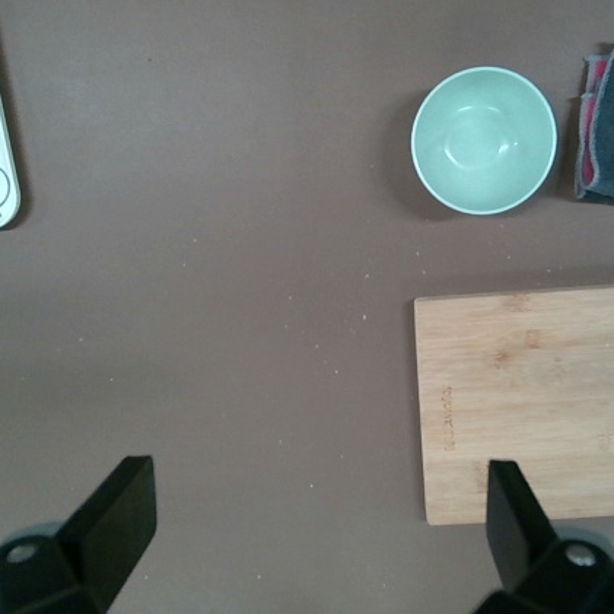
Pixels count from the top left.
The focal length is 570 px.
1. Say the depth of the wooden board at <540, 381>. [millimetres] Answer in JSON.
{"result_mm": 545}
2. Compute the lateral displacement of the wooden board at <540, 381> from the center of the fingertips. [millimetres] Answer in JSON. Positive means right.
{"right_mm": 185}
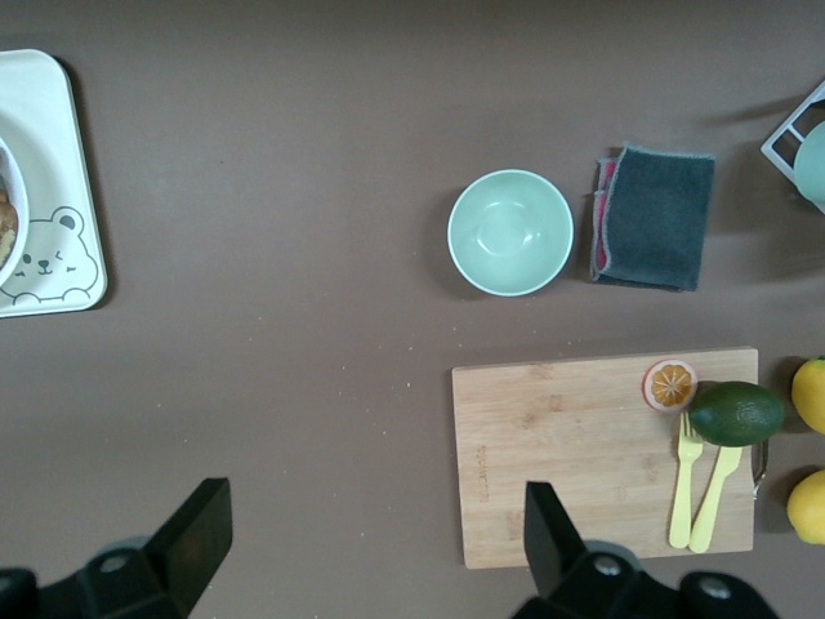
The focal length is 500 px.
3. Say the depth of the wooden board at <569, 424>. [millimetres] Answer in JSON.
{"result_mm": 545}
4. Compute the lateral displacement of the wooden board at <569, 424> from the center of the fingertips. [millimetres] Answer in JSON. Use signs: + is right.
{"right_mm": 182}
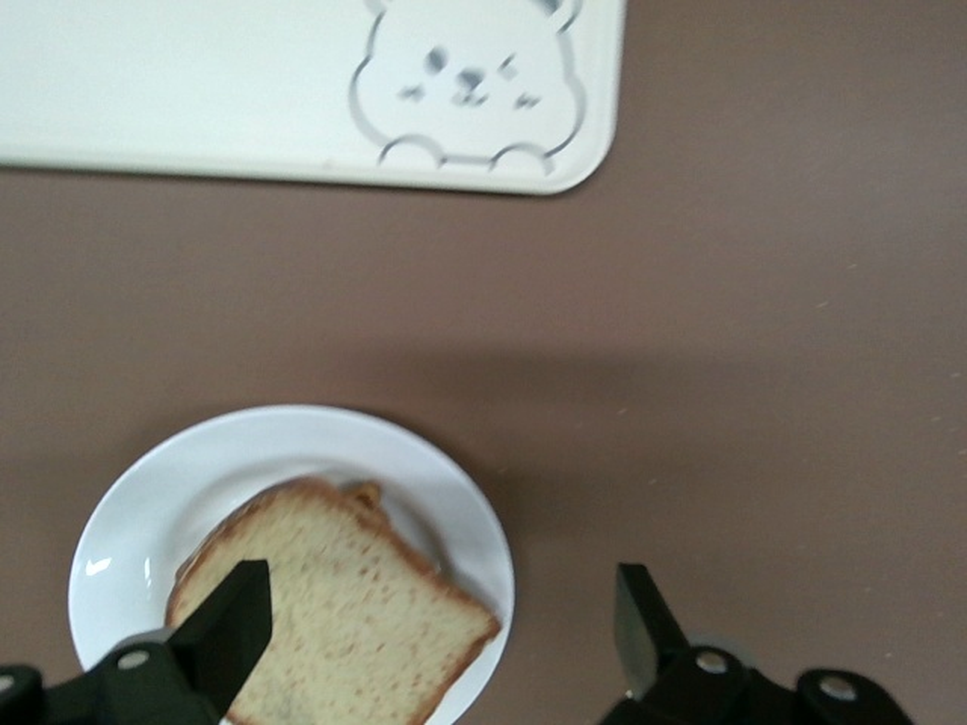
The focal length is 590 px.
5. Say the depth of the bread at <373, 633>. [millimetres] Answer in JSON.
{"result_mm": 287}
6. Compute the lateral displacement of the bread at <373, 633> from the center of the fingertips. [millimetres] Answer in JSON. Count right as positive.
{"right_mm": -44}
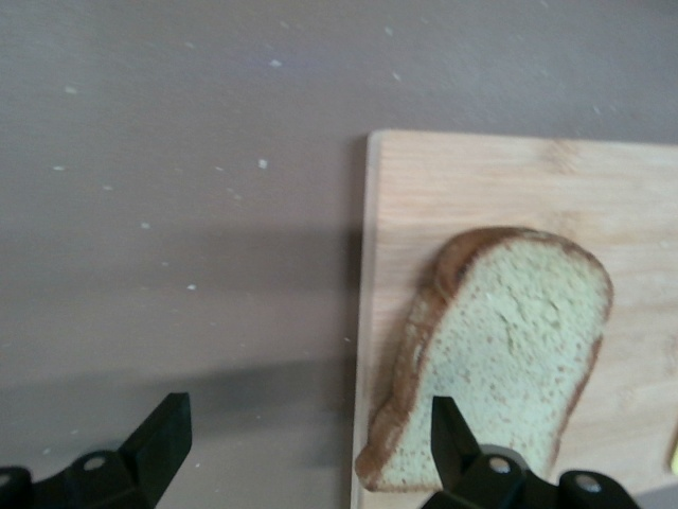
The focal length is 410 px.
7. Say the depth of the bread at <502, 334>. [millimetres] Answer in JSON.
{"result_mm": 198}
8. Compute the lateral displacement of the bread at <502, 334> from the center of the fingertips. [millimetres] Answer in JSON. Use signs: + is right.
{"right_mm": 89}
